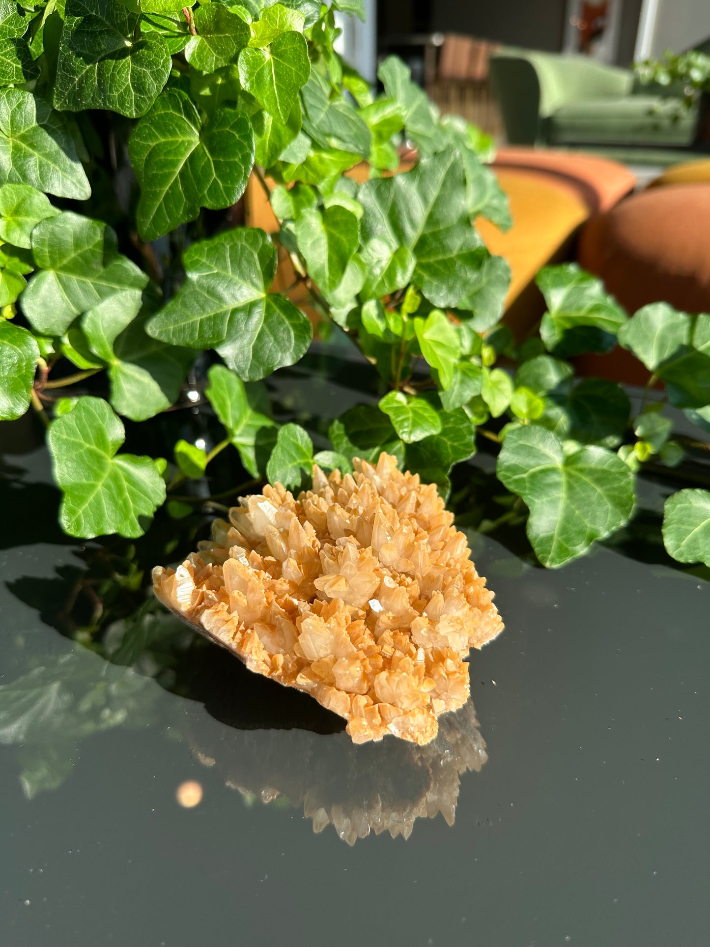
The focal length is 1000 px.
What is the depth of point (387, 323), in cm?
66.2
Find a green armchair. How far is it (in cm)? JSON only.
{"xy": [585, 105], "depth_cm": 390.0}
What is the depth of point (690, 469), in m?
0.74
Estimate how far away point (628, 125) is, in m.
3.77
